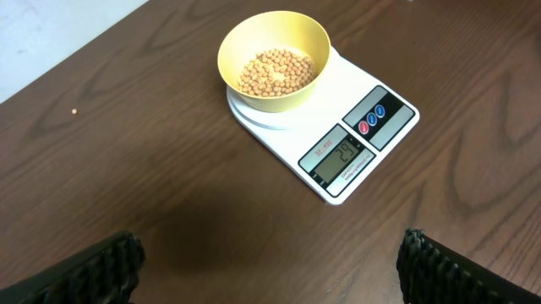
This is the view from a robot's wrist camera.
Checking the spot at pixel 379,129 against the spot at pixel 390,289, the farther from the camera turns out to be the spot at pixel 379,129.
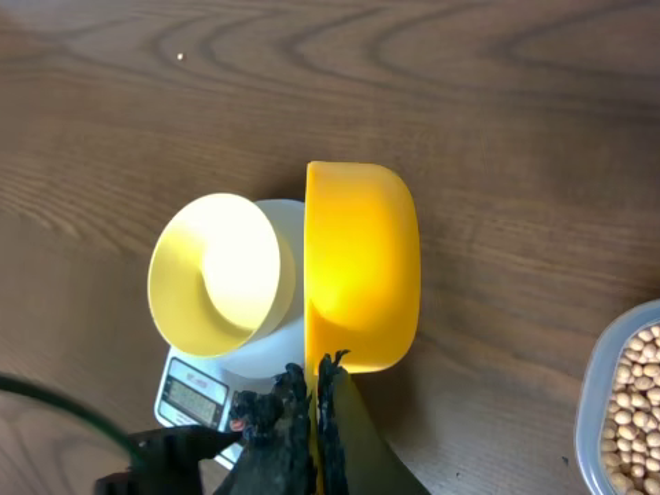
Checking the spot at pixel 162,88 against the spot at pixel 512,46, the farther from the camera turns out to be the spot at pixel 162,88.
